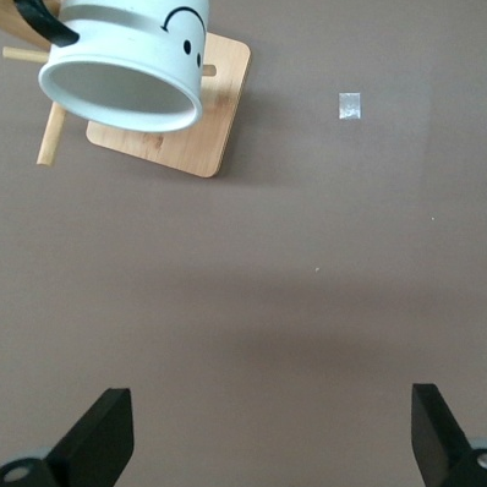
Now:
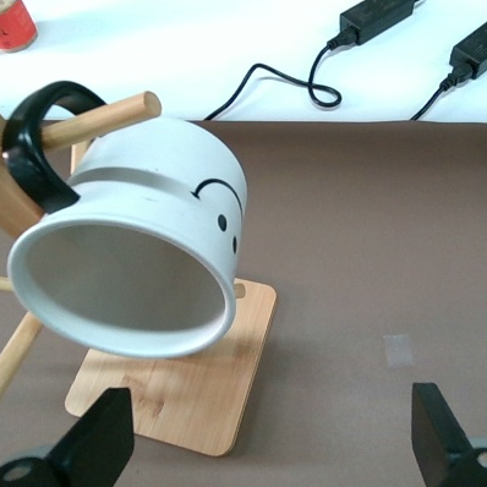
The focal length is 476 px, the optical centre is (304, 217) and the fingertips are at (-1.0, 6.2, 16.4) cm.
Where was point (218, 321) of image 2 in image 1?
[191, 113]
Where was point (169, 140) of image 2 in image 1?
out of view
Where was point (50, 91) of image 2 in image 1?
out of view
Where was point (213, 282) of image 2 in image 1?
[184, 95]
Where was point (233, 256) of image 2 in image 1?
[198, 70]
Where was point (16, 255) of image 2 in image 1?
[43, 75]
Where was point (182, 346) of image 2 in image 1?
[169, 126]
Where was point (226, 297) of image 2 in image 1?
[194, 103]
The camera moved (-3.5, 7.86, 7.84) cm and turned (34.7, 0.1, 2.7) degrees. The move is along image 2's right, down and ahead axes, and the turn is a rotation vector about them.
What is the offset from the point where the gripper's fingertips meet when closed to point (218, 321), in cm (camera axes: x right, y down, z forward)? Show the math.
Match in image 1: (191, 113)
Lens distortion: small
With the camera's turn undone = (191, 113) rotated by (-34.7, -0.1, -2.7) degrees = (185, 419)
Shift in y = 419 - 321 = 98 px
Pixels from centre = 419 - 217 = 202 px
Depth = (focal length * move down - pixels from centre * move ahead) / shift = (476 * 7.86 - 202 * 7.84) / 98 = (3741.36 - 1583.68) / 98 = 2157.68 / 98 = 22.0 cm
Right of the camera = (x - centre x) * depth / focal length = (218 - 304) * 22.0 / 476 = -4.0 cm
Down from the camera = (y - centre y) * depth / focal length = (321 - 217) * 22.0 / 476 = 4.8 cm
From the fingertips = (right, down, depth) - fingertips = (-4.0, 4.8, 22.0) - (-1.0, 6.2, 16.4) = (-3.0, -1.4, 5.6) cm
Between the fingers? no
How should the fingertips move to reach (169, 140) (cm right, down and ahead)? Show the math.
Match in image 1: out of view, so can't triangulate
Estimated depth ~ 22.1 cm
Right of the camera = (x - centre x) * depth / focal length = (169 - 304) * 22.1 / 476 = -6.3 cm
Down from the camera = (y - centre y) * depth / focal length = (140 - 217) * 22.1 / 476 = -3.6 cm
From the fingertips = (right, down, depth) - fingertips = (-6.3, -3.6, 22.1) - (-1.0, 6.2, 16.4) = (-5.3, -9.8, 5.7) cm
Between the fingers? no
